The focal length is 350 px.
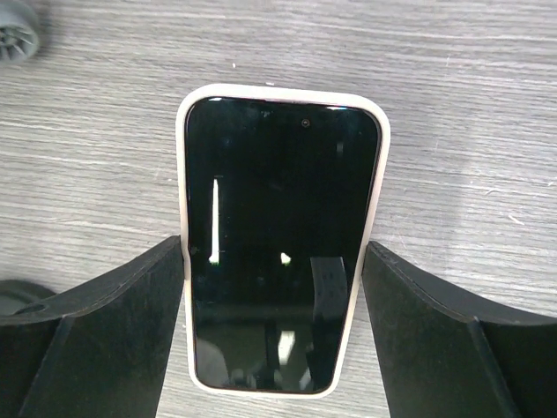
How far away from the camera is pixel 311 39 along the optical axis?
0.18 meters

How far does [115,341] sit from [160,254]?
4.1cm

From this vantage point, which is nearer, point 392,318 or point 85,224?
point 392,318

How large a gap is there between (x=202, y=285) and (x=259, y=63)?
0.384ft

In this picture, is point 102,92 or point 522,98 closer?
point 522,98

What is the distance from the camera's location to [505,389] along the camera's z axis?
60mm

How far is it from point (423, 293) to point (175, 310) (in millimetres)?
95

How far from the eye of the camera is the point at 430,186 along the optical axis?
0.18 meters

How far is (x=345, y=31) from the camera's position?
17.6 centimetres

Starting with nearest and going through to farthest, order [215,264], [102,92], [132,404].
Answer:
[132,404] → [215,264] → [102,92]

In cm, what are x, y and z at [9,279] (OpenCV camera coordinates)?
(-15.9, 4.2, 20.2)

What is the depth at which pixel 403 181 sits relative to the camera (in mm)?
178

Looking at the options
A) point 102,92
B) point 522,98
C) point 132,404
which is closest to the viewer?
point 132,404

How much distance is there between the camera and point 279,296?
0.476 ft

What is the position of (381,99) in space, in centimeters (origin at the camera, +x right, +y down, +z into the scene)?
(5.3, -5.6, 17.7)

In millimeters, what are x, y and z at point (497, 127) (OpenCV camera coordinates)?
(110, -41, 172)

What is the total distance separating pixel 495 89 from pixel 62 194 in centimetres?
24.0

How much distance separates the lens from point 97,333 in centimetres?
7.9

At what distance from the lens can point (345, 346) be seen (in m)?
0.16

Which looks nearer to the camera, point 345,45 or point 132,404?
point 132,404

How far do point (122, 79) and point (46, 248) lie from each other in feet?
0.35

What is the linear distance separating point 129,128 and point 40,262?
95 mm

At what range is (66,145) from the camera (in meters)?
0.20
